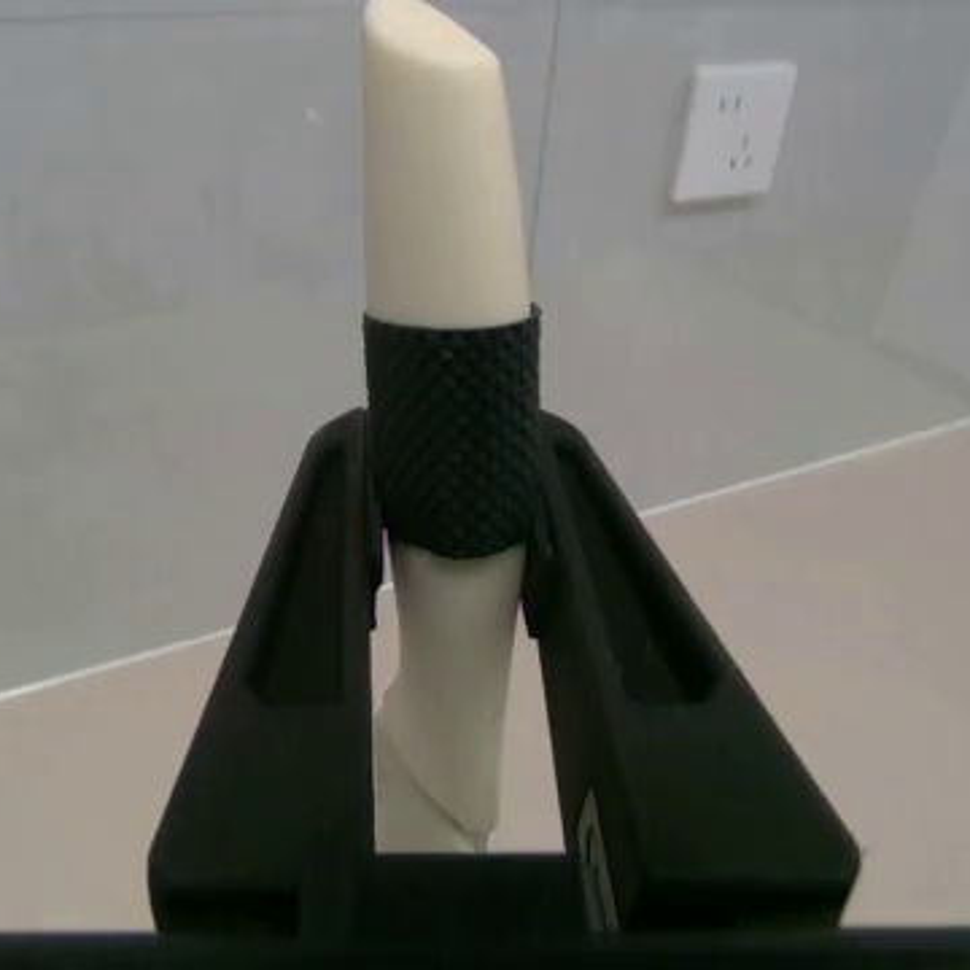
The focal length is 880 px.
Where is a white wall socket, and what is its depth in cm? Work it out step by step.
Position in the image: (739, 92)
Edges: (721, 197), (746, 64)
Apparent size = √((746 − 721)² + (197 − 64)²) = 135 px
Actual size ≈ 7.8 cm
Depth = focal length × actual size / apparent size = 880 × 7.8 / 135 = 50.8 cm
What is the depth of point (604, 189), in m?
0.53
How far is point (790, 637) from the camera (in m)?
0.61
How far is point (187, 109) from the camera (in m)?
0.42
